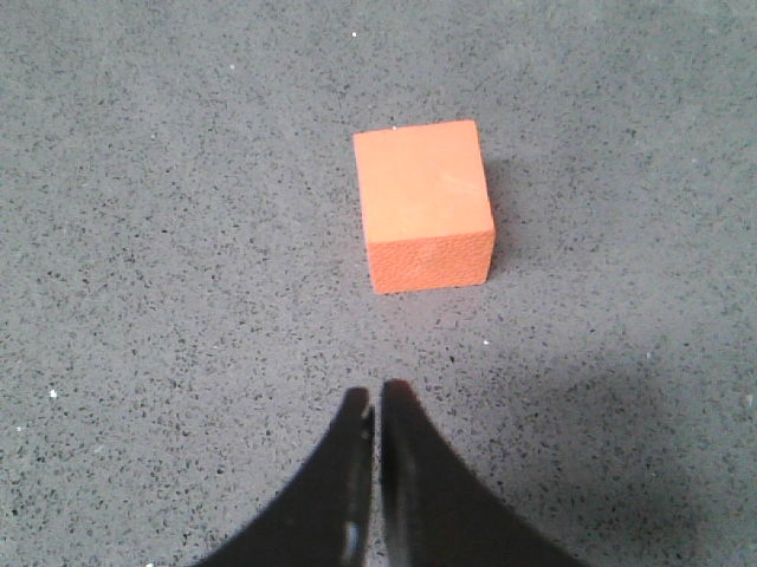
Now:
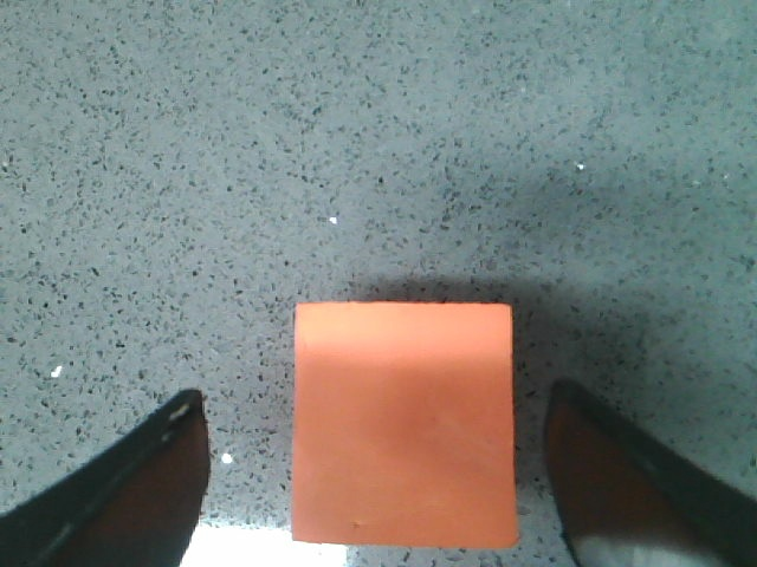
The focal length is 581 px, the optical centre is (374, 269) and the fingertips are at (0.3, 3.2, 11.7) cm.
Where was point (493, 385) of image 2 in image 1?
[470, 156]
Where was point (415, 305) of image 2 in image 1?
[421, 126]
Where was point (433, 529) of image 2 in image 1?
[446, 227]
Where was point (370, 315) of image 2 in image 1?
[397, 134]
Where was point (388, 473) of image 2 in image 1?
[416, 204]
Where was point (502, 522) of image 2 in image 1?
[484, 218]
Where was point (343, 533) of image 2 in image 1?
[396, 236]
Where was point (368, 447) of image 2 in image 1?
[403, 194]
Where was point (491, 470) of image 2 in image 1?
[474, 196]
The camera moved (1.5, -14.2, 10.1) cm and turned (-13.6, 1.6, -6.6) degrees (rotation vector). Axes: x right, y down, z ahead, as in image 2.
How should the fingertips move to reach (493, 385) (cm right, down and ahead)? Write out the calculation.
Match in image 1: (470, 156)
Lens distortion: small
Without the rotation = (470, 156) rotated by (13.6, -1.6, 6.6) degrees = (482, 16)
Parallax in y = 16 − 385 = -369 px
Pixels from centre = 16 − 269 = -253 px
Depth = (focal length × move down − pixels from centre × move ahead) / parallax = (581 × (-14.2) − (-253) × 10.1) / (-369) = (-8250.2 − (-2555.3)) / (-369) = -5694.9 / (-369) = 15.4 cm
Right of the camera = (x − centre x) × depth / focal length = (493 − 374) × 15.4 / 581 = 3.2 cm
Down from the camera = (y − centre y) × depth / focal length = (385 − 269) × 15.4 / 581 = 3.1 cm
Offset = (right, down, depth) − fingertips = (3.2, 3.1, 15.4) − (0.3, 3.2, 11.7) = (2.9, -0.1, 3.7) cm
Is that point where the fingertips would close? no
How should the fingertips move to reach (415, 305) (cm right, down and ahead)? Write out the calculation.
Match in image 1: (421, 126)
Lens distortion: small
Without the rotation = (421, 126) rotated by (13.6, -1.6, 6.6) degrees = (434, -25)
Parallax in y = -25 − 305 = -330 px
Pixels from centre = -25 − 269 = -294 px
Depth = (focal length × move down − pixels from centre × move ahead) / parallax = (581 × (-14.2) − (-294) × 10.1) / (-330) = (-8250.2 − (-2969.4)) / (-330) = -5280.8 / (-330) = 16.0 cm
Right of the camera = (x − centre x) × depth / focal length = (415 − 374) × 16.0 / 581 = 1.1 cm
Down from the camera = (y − centre y) × depth / focal length = (305 − 269) × 16.0 / 581 = 1.0 cm
Offset = (right, down, depth) − fingertips = (1.1, 1.0, 16.0) − (0.3, 3.2, 11.7) = (0.8, -2.2, 4.3) cm
Is that point where the fingertips would close? no
